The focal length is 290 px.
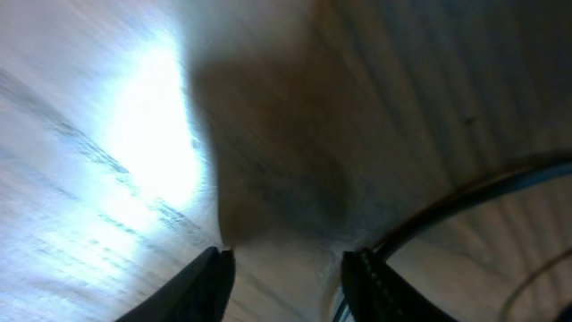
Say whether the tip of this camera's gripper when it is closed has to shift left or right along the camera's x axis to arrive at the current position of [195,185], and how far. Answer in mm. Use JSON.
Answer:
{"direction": "left", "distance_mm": 27}

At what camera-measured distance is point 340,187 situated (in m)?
0.093

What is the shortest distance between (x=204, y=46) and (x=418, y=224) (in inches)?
3.56

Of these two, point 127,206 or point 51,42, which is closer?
point 51,42

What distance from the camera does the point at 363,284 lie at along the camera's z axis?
6.8cm

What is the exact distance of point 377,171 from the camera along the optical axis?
9.0 cm

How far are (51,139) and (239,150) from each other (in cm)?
5.1

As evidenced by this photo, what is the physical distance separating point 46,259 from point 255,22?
10.7 centimetres

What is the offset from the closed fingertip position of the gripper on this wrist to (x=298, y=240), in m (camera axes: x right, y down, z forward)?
(0.004, -0.006, 0.008)

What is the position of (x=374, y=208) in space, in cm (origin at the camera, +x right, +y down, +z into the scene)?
(2.9, 1.6, 9.8)

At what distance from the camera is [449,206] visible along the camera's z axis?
100 millimetres

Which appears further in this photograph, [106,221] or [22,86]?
[106,221]

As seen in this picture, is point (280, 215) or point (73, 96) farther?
point (280, 215)

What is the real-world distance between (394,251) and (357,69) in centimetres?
7.2

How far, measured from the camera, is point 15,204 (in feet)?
0.288

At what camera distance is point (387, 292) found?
6.4 cm

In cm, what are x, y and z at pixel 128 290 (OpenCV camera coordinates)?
(-6.2, 5.0, 11.2)

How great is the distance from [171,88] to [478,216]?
10.9cm

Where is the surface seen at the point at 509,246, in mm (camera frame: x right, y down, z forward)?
(87, 33, 113)

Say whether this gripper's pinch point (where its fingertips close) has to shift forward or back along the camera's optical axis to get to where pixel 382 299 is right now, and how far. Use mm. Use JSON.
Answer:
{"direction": "back", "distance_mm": 31}

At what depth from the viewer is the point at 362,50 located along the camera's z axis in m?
0.071

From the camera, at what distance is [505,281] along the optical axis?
0.125m

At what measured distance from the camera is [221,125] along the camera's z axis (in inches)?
3.12

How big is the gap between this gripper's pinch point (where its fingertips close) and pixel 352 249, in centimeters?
2.8

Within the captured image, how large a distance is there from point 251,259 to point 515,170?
0.311 ft
